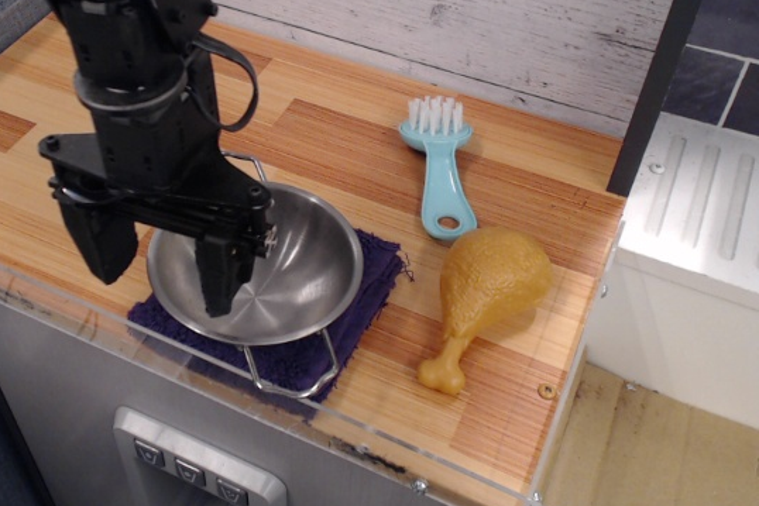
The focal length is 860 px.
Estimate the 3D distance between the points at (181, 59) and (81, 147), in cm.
6.7
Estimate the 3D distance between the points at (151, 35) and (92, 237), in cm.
10.7
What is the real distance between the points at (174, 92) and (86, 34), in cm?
3.6
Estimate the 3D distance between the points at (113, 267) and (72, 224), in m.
0.032
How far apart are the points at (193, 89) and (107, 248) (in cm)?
9.0
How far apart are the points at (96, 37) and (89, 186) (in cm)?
8.7
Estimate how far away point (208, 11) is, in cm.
31.4
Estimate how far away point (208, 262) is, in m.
0.337
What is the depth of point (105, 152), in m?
0.325
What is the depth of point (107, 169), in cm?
33.1
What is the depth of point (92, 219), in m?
0.357
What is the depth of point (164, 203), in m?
0.349
